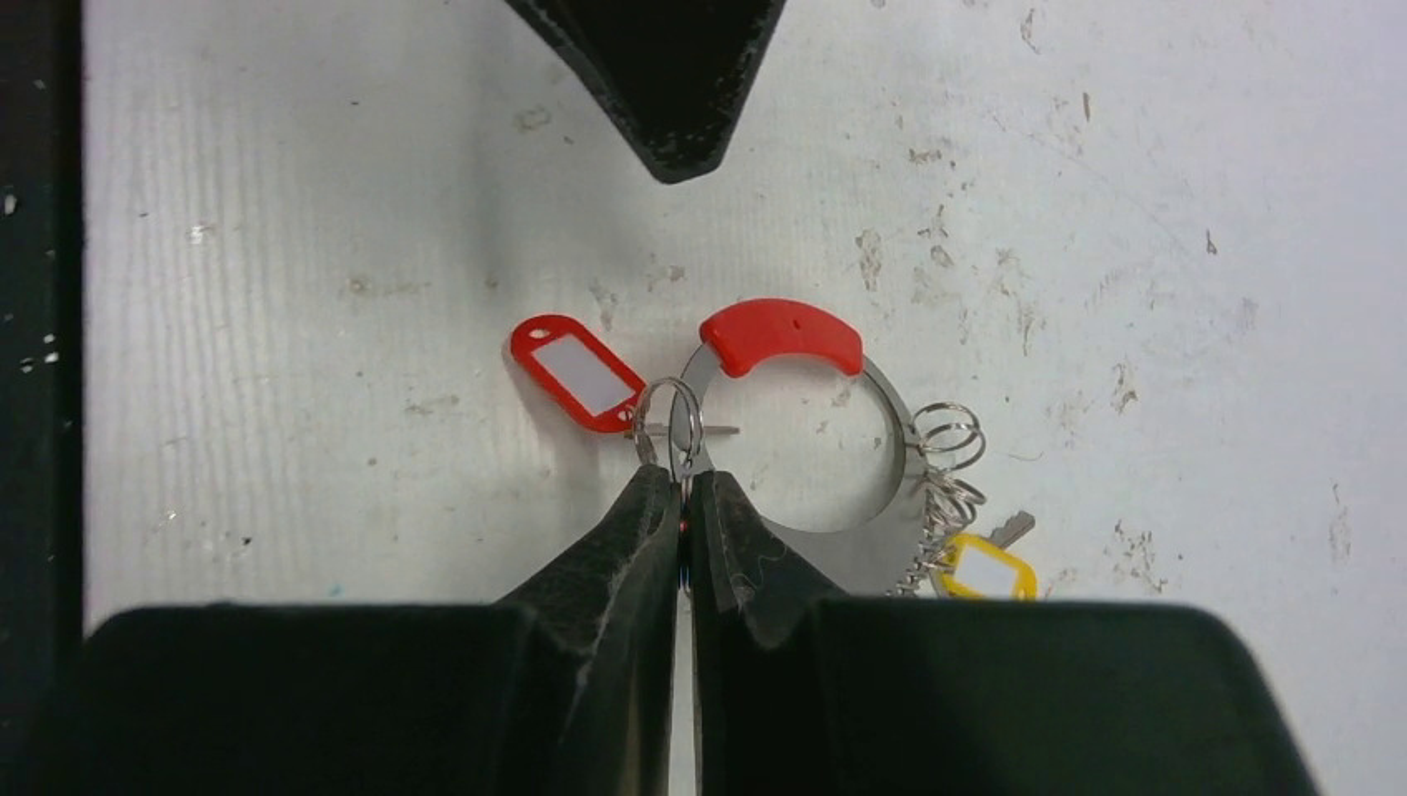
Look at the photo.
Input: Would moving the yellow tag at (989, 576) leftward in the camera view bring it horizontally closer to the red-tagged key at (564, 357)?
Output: yes
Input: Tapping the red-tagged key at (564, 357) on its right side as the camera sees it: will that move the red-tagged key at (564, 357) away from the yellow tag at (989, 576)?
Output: yes
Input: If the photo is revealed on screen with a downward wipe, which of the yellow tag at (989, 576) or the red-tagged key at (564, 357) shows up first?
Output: the red-tagged key
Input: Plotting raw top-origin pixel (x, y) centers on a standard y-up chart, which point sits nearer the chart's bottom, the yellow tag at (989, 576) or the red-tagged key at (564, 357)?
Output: the red-tagged key
